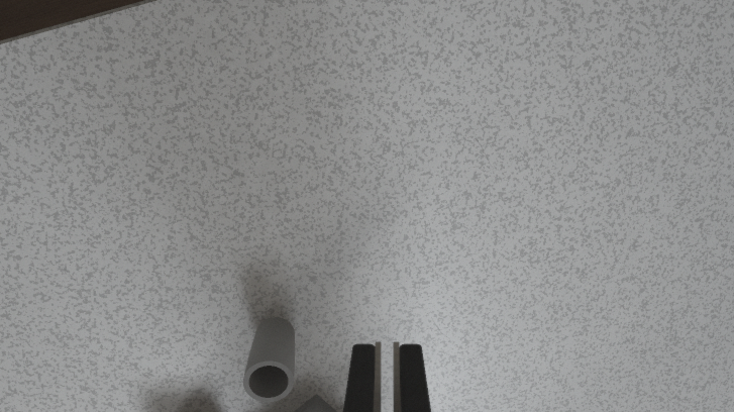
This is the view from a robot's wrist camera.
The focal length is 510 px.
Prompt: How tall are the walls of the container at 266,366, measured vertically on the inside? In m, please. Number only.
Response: 0.045

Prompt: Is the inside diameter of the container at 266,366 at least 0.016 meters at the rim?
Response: yes

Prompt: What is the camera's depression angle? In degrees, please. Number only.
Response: 69

